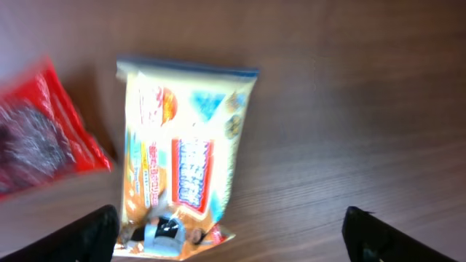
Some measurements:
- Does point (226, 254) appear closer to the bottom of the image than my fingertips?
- yes
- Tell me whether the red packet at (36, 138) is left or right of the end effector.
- left
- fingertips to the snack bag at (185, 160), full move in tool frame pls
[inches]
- left 1.8 inches, down 2.0 inches, forward 4.9 inches
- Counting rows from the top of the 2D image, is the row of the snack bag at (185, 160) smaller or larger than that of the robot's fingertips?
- smaller
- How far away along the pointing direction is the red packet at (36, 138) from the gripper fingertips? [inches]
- 4.1 inches
